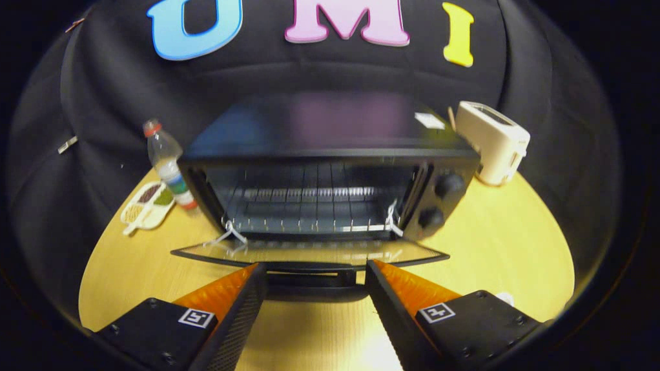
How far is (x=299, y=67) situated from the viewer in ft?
1.630

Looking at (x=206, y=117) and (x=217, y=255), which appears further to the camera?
(x=206, y=117)

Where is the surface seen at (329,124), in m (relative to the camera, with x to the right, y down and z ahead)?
(0.000, -0.082, 0.234)

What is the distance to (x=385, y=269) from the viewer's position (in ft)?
0.437

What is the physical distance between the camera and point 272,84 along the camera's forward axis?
521 mm

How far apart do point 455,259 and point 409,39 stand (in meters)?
0.678

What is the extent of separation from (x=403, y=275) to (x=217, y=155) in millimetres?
200

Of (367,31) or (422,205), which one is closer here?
(422,205)

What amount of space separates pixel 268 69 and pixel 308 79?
12.3 cm

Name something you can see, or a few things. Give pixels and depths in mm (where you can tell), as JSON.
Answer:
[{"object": "wire rack", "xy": [310, 203]}, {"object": "pale pop-up toaster", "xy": [494, 141]}, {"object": "handle", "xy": [314, 276]}, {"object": "small divided dish", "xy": [144, 200], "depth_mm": 347}, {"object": "plastic bottle", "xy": [168, 164], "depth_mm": 254}]

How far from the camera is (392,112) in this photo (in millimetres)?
268

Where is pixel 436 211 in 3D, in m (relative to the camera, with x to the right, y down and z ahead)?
(0.140, 0.041, 0.244)

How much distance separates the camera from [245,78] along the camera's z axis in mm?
490

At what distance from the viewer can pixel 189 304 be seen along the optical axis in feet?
0.237

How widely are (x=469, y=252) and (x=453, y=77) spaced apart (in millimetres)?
688

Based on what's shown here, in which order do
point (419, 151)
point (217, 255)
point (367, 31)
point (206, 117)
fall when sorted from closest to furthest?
point (419, 151) → point (217, 255) → point (367, 31) → point (206, 117)

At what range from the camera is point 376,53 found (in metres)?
0.490

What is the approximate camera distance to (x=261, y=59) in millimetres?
458
